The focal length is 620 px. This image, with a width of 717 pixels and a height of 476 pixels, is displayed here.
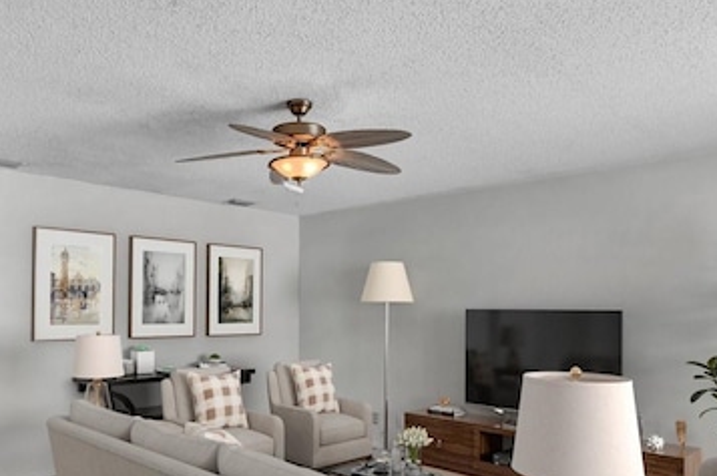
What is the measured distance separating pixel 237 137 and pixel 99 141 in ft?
2.98

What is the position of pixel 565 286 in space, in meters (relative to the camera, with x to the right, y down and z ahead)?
(1.61, 0.40, 5.11)

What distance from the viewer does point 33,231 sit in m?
4.70

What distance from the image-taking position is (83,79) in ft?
9.48

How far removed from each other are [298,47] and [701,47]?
64.8 inches

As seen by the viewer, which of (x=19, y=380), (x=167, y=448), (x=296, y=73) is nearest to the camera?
(x=167, y=448)

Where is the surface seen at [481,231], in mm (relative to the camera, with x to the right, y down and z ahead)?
(1047, -31, 5644)

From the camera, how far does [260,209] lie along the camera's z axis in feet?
21.9

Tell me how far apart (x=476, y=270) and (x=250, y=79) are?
3.27 meters

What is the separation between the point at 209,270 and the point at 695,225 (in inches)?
161

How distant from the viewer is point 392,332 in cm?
620

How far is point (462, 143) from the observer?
13.8 feet

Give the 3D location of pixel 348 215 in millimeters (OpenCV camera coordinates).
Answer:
(-134, -215, 6669)

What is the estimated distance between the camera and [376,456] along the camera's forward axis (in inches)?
161

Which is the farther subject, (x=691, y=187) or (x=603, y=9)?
(x=691, y=187)

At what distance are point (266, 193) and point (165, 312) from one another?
1.46 meters

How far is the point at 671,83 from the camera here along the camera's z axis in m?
3.22

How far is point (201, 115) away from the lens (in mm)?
3455

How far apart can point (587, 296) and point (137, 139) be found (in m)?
3.51

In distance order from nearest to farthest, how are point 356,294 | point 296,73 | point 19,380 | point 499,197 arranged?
point 296,73, point 19,380, point 499,197, point 356,294

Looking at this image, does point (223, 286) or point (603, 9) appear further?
point (223, 286)

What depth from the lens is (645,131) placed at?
402 centimetres
